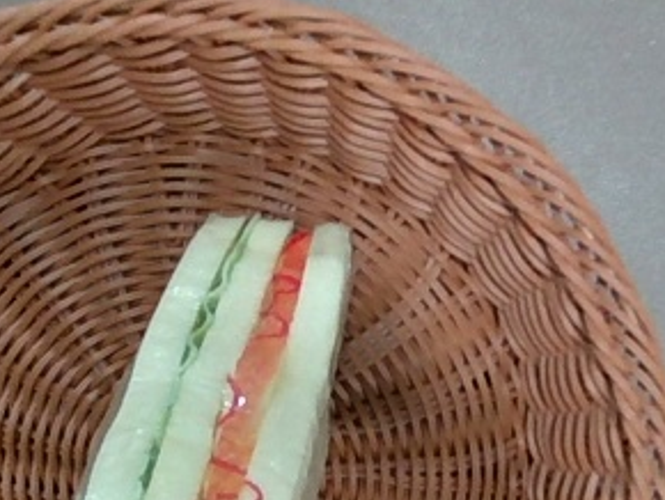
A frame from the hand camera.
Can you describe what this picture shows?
A layered sandwich with pale bread and green and orange-red fillings lies in a round brown woven basket on a grey surface.

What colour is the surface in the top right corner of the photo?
Grey

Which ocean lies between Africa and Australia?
The Indian Ocean lies between Africa and Australia.

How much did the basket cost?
I can't tell the basket's price from a photo.

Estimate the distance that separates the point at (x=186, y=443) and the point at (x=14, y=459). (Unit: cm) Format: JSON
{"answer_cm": 11.2}

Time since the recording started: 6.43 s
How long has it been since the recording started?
6.43 s

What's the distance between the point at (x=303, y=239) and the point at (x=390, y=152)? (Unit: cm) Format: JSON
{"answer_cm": 3.7}

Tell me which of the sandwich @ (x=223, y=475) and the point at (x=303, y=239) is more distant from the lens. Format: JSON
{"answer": "point at (x=303, y=239)"}

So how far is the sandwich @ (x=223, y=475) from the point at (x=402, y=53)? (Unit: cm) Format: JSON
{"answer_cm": 11.9}

